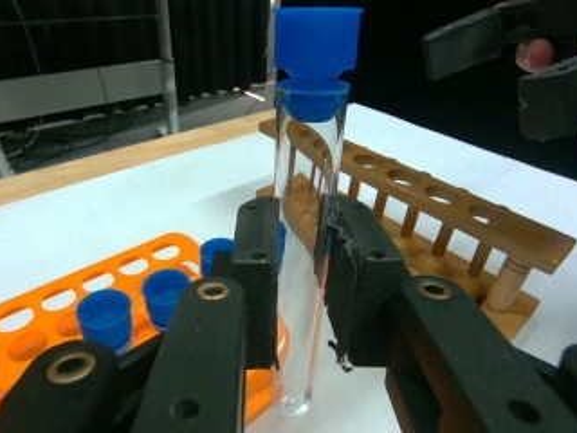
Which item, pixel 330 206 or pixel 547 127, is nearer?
pixel 330 206

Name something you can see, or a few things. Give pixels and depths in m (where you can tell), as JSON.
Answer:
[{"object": "blue cap", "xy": [318, 55], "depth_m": 0.064}, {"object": "wooden rack", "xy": [442, 206], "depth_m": 0.251}, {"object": "clear test tube", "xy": [305, 206]}]

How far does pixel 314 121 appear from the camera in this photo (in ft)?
0.23

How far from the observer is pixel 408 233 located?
1.108 ft

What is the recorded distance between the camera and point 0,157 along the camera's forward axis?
1.43 m

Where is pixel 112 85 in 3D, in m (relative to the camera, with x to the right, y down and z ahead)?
(-0.755, -0.561, 1.628)

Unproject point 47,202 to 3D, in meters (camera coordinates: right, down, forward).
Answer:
(-0.234, -0.013, 0.365)

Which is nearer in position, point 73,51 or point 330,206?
point 330,206

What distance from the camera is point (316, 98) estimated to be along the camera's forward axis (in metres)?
0.07

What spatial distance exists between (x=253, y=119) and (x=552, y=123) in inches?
20.70

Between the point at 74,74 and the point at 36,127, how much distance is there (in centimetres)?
55.1

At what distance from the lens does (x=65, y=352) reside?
5.8 cm

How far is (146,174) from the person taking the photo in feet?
1.40

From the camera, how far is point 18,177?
1.433 feet

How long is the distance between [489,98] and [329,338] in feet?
3.23

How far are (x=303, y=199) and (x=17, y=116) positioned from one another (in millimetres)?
1775

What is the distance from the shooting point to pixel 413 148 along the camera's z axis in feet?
1.74

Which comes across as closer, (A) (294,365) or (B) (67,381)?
(B) (67,381)
